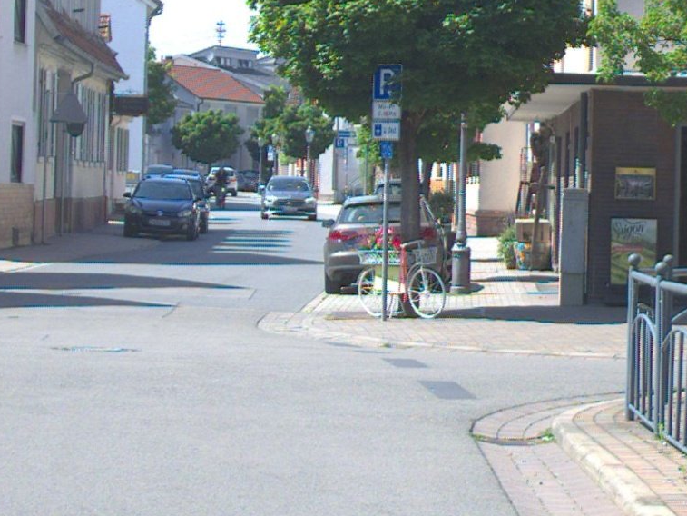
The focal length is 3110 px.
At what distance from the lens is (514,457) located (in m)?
17.9

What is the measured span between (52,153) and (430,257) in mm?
27839

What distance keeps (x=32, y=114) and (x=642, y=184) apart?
23895 millimetres

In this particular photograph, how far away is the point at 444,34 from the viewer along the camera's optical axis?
36.3 meters

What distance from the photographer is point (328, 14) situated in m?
37.1

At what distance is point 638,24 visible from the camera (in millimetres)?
34214

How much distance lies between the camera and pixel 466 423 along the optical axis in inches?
794

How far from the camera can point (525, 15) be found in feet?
118

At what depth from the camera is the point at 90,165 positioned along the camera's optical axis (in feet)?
247

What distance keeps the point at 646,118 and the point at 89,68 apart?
3702 centimetres

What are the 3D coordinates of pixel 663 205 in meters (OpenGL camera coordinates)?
(4.06, 0.66, -39.31)

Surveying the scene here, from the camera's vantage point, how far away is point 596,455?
17.9 meters

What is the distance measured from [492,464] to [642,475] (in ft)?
6.04

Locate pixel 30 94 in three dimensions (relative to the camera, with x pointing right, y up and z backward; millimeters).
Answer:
(-6081, 3151, -60580)

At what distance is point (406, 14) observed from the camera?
118 feet

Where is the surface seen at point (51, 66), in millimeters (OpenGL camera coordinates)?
(-5932, 3856, -63189)

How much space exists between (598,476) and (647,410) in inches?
176
